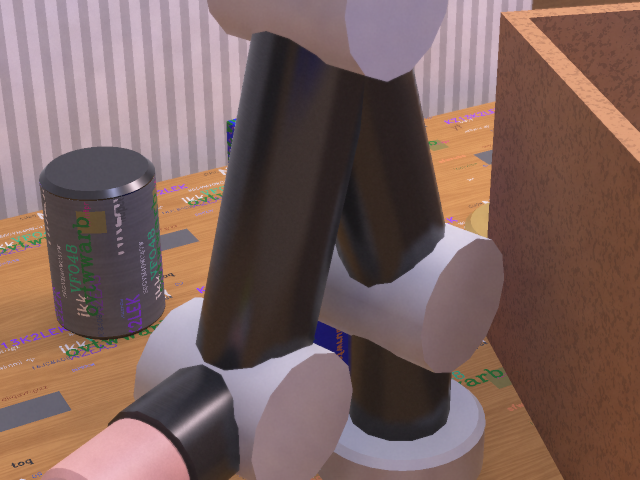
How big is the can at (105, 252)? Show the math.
True span ≈ 12.7 cm
Edge pixels: (93, 147), (116, 338)
Span in pixels = √((116 - 93)² + (338 - 147)²) = 192 px
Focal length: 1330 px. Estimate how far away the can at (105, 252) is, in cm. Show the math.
Distance = focal length · true span / span in pixels = 1330 · 12.7 / 192 = 88.0 cm
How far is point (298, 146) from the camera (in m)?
0.581
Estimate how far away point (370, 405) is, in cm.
71.7
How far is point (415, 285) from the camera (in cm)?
65.9
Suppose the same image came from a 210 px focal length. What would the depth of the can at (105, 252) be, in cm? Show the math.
Distance = focal length · true span / span in pixels = 210 · 12.7 / 192 = 13.9 cm
